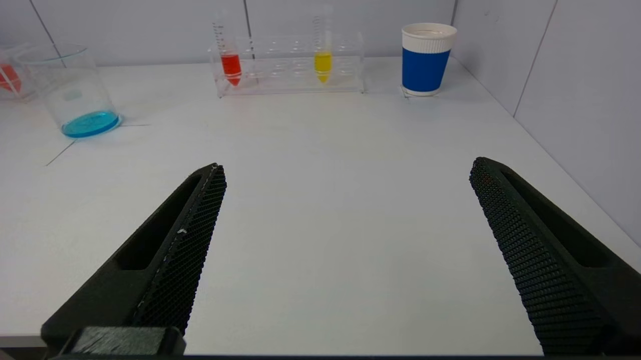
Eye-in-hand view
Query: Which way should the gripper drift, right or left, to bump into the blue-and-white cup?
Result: right
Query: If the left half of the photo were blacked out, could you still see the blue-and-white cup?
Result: yes
